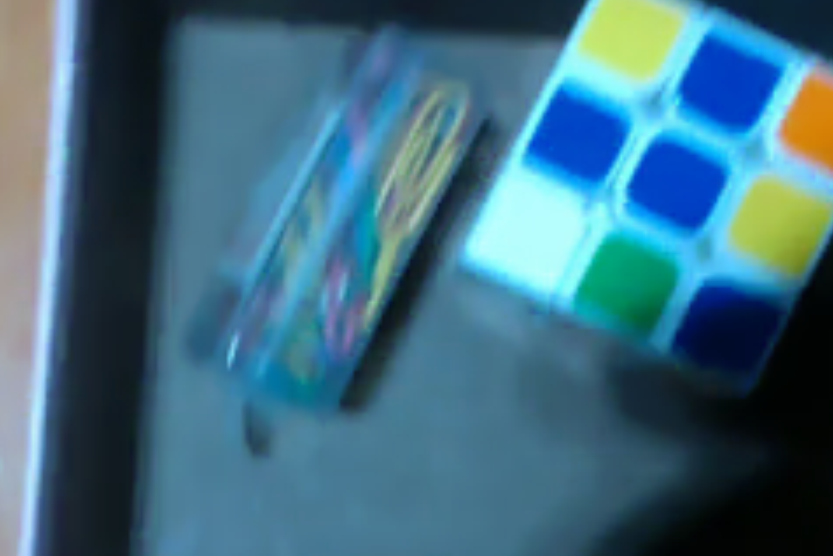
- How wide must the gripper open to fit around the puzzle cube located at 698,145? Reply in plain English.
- Best guess: 55 millimetres.
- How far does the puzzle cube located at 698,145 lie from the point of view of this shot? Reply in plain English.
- About 272 millimetres from the camera.
